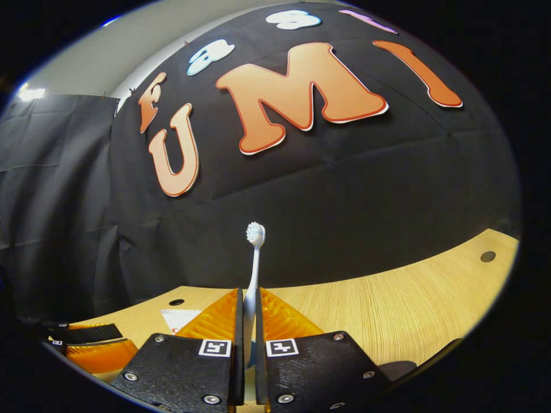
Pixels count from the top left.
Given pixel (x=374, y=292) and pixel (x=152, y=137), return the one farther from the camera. pixel (x=152, y=137)
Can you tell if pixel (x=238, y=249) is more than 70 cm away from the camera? No.
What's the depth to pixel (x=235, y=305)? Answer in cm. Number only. 10.7
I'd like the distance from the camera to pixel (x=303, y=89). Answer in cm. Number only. 33.6
